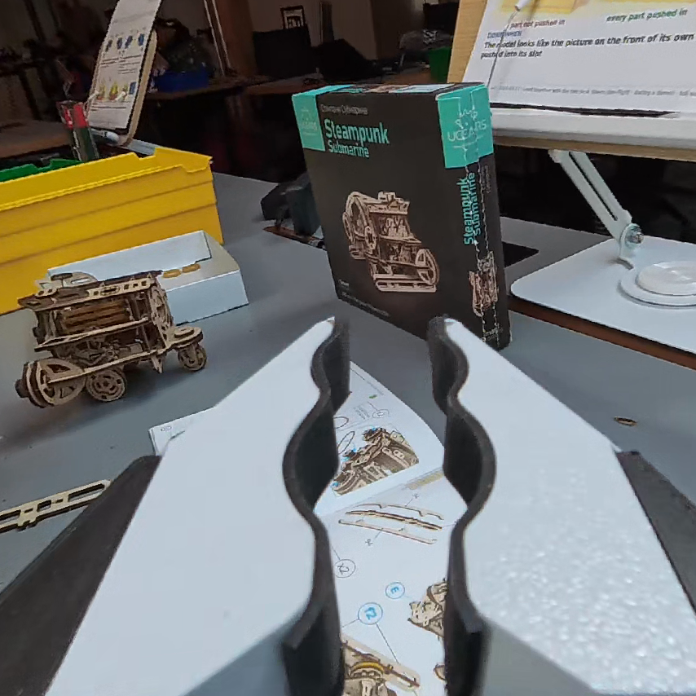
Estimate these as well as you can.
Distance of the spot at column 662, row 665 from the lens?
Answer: 6.3 centimeters.
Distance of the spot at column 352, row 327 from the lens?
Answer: 53.4 centimeters.
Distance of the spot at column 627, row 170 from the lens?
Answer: 190.1 centimeters.
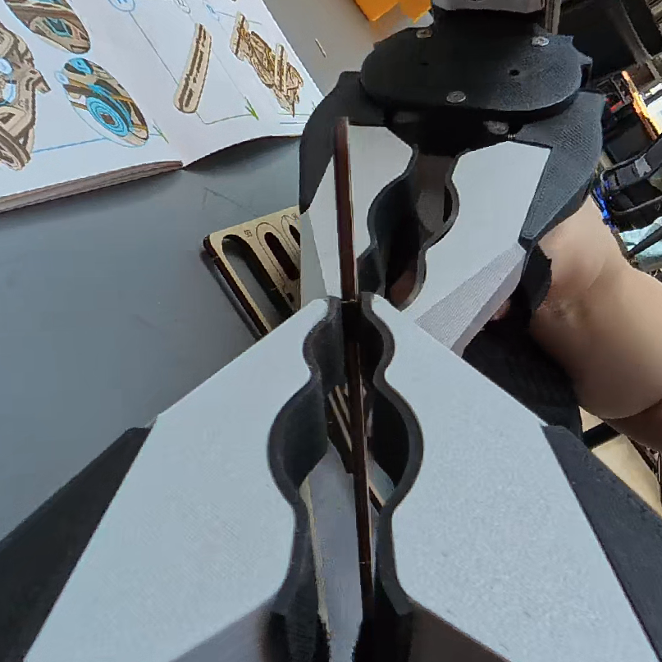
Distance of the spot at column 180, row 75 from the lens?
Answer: 24.6 centimeters.
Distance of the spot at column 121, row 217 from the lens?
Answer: 20.1 centimeters.
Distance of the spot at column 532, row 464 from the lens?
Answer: 8.7 centimeters.
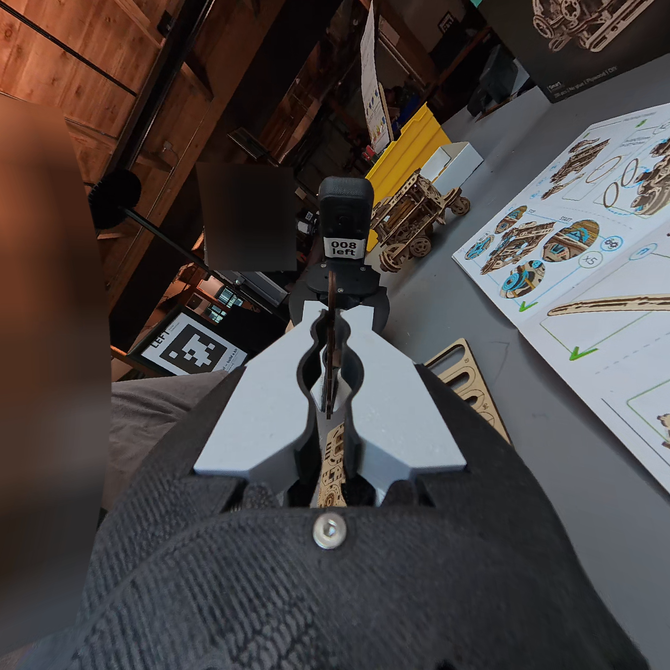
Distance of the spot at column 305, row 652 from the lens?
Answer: 3.8 centimeters.
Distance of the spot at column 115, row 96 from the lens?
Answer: 317.9 centimeters.
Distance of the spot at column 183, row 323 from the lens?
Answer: 93.5 centimeters.
